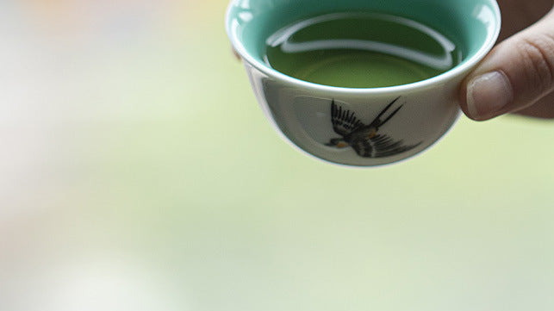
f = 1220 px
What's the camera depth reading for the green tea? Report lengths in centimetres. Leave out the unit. 32.8
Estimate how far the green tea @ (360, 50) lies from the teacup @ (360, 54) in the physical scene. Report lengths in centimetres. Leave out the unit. 0.2
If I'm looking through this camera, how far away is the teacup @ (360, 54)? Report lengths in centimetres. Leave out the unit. 32.6
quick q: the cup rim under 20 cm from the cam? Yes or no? No.
